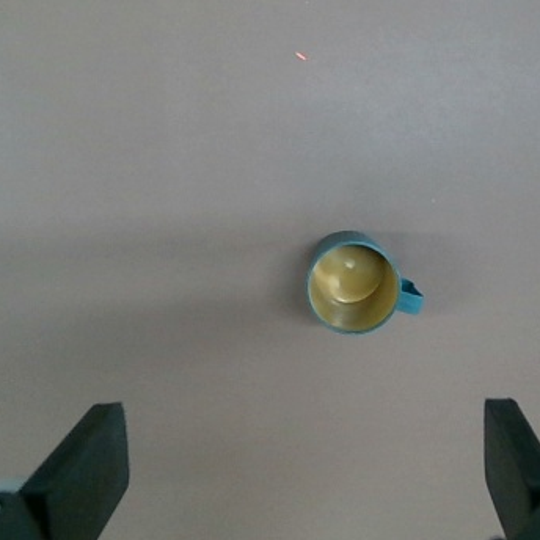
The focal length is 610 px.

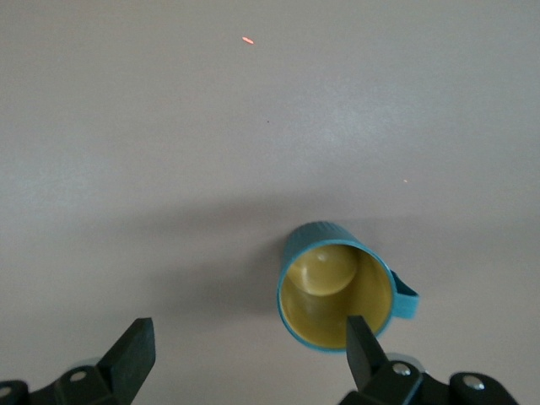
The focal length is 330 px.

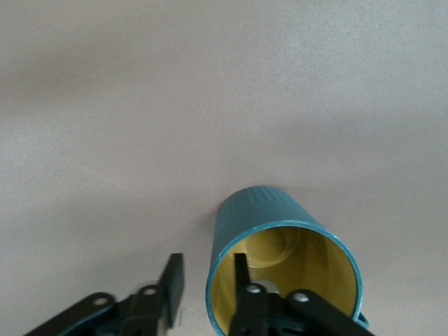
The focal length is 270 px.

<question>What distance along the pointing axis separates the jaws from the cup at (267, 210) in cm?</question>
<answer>About 1 centimeter</answer>
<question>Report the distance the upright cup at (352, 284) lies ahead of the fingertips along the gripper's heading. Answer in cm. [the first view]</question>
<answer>About 44 centimeters</answer>
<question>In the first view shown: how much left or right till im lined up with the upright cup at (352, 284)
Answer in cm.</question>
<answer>Right 2 centimeters</answer>
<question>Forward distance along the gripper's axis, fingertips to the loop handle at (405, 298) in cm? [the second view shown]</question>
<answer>About 6 centimeters</answer>
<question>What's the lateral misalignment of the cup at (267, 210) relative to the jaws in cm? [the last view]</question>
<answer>Right 4 centimeters</answer>
